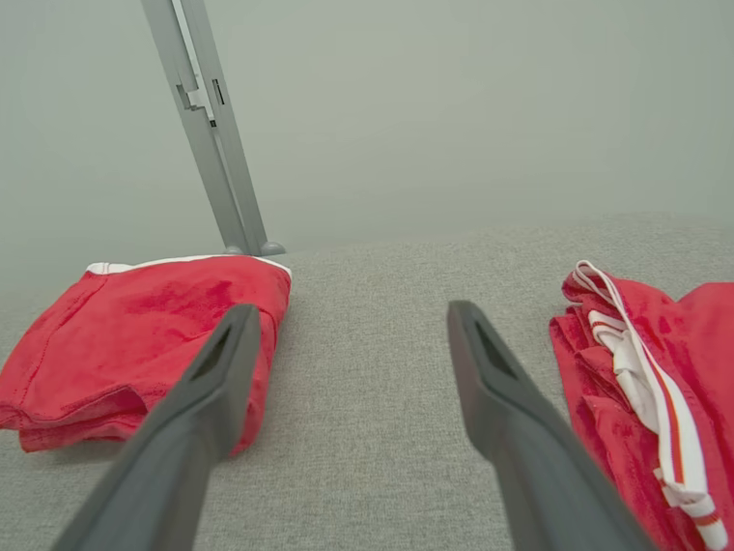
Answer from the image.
Q: i need the depth for the spot at pixel (409,67)
A. 142 centimetres
B. 67 centimetres
A: B
Q: What's the range from the camera to the spot at pixel (373,27)?
A. 64 centimetres
B. 33 centimetres
A: A
Q: Looking at this photo, what's the depth of the spot at pixel (346,4)?
A. 63 centimetres
B. 130 centimetres
A: A
Q: Distance of the spot at pixel (571,72) from the lens?
A. 67 centimetres
B. 137 centimetres
A: A
Q: How much distance separates the camera from the spot at pixel (608,147)?
A. 207 centimetres
B. 349 centimetres
C. 123 centimetres
D. 73 centimetres
A: D
Q: Which has the lower depth value, the spot at pixel (124,354) or the spot at pixel (232,342)?
A. the spot at pixel (232,342)
B. the spot at pixel (124,354)
A: A
Q: Measure the spot at pixel (608,147) to the spot at pixel (124,354), straight line.
A. 41 centimetres
B. 126 centimetres
C. 72 centimetres
A: C
